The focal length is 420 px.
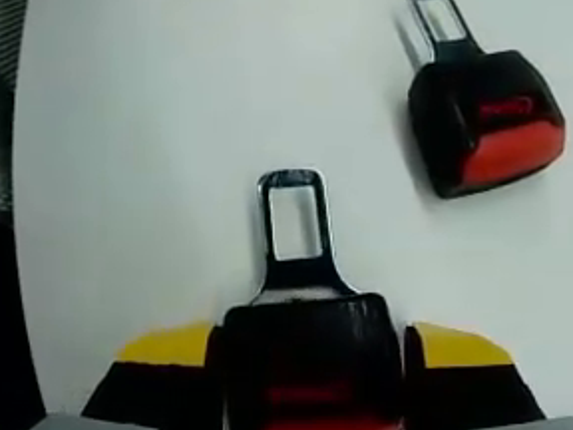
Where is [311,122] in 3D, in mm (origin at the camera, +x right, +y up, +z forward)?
(10, 35, 159)

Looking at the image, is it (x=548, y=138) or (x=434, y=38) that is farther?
(x=434, y=38)

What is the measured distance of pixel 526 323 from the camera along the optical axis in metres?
0.138

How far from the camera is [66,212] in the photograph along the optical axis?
0.149 meters

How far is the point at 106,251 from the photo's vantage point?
14.5 centimetres

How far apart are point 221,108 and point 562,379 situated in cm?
17.3

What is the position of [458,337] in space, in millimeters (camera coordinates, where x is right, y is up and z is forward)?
(43, -32, 99)

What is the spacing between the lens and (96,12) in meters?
0.175

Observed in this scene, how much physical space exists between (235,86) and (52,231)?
0.307 feet

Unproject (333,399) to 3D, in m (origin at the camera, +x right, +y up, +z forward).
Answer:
(0.013, -0.052, 0.110)

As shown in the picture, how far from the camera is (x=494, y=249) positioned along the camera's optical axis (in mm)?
145

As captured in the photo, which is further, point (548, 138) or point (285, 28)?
point (285, 28)

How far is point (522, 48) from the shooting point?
0.171m

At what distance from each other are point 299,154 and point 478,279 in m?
0.081

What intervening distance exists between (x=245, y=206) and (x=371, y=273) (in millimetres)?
50

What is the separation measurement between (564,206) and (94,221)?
7.39 inches

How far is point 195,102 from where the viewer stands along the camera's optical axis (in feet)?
0.528

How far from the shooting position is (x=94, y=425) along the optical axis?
2.66 inches

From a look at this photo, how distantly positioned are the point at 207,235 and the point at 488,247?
0.103 metres

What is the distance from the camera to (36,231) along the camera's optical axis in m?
0.146

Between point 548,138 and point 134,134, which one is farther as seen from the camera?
point 134,134
